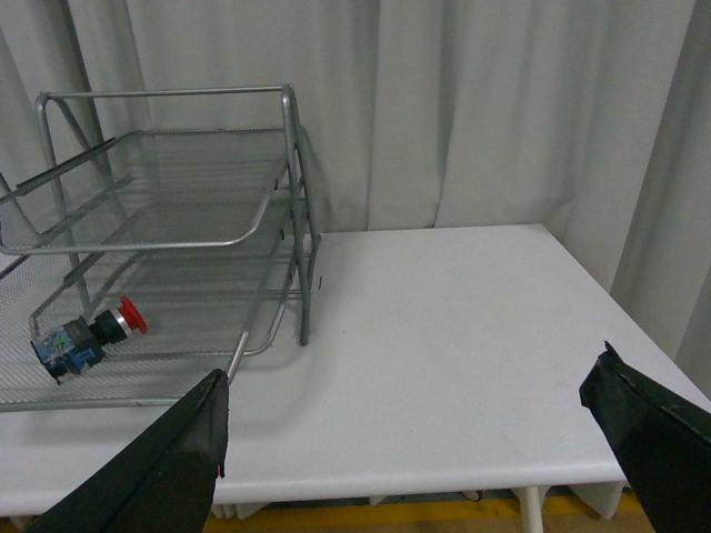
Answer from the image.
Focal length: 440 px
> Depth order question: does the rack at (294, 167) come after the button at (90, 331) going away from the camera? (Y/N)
Y
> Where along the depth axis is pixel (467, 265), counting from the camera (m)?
About 0.670 meters
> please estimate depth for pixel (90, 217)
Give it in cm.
About 53.4 centimeters
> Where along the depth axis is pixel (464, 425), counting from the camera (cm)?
About 41.5 centimeters
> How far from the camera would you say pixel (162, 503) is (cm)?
About 7.1 centimeters
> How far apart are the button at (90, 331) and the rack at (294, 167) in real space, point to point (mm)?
About 265 millimeters
